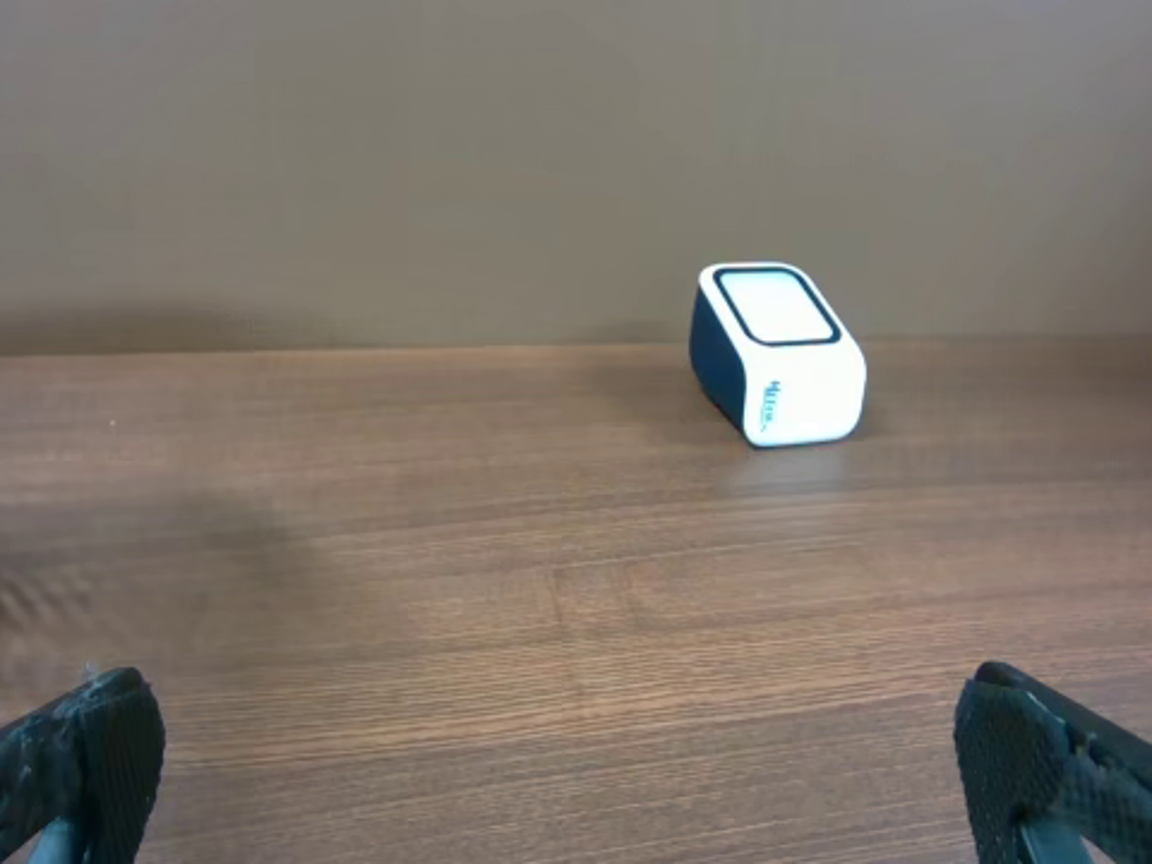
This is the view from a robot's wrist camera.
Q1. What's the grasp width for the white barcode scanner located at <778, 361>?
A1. 113 mm

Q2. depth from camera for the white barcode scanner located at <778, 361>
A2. 488 mm

